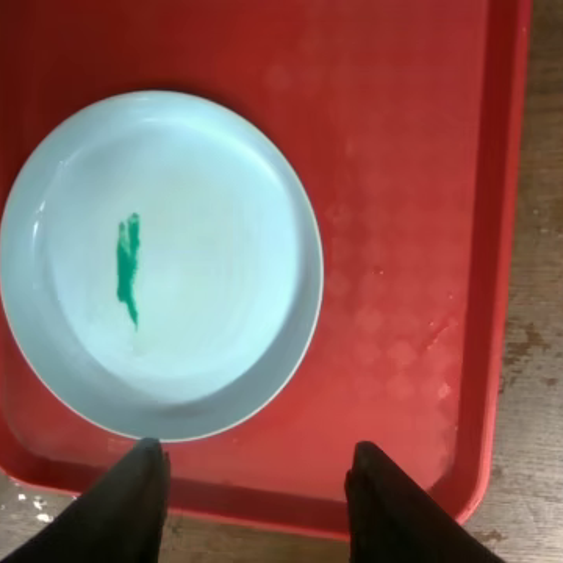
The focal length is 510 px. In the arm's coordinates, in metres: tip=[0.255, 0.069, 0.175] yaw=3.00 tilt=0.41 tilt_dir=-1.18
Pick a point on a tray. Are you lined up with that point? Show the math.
Tray: at (374, 83)
Going straight down, the gripper lands at: (328, 319)
Offset right in the picture ~ 0.022 m
Offset up in the picture ~ 0.122 m
Picture right, in the arm's axes = (cos(yaw), sin(yaw)) = (cos(3.00), sin(3.00)) = (-0.990, 0.141)
Picture up, in the arm's axes = (-sin(yaw), cos(yaw)) = (-0.141, -0.990)
Move = offset right * picture right + offset up * picture up = 0.022 * (-0.990, 0.141) + 0.122 * (-0.141, -0.990) = (-0.039, -0.118) m
Target = tip + move = (0.255, 0.069) + (-0.039, -0.118) = (0.216, -0.049) m
Distance to move = sqrt((-0.039)**2 + (-0.118)**2) = 0.124 m
Lined up (within 0.02 m)? 0.124 >= 0.02, so no
